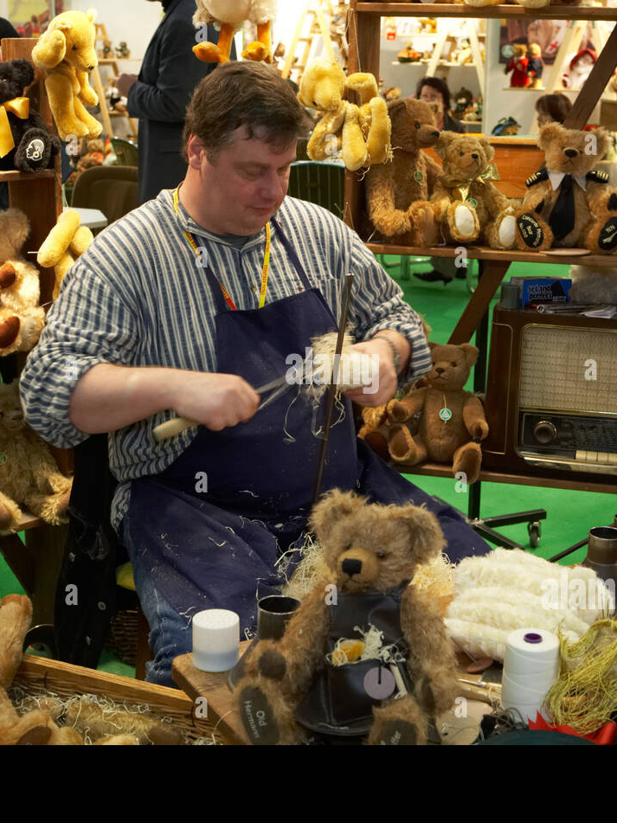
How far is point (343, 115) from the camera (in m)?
3.035
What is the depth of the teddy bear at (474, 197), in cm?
320.1
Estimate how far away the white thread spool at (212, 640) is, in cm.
157.3
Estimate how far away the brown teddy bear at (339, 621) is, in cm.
141.1
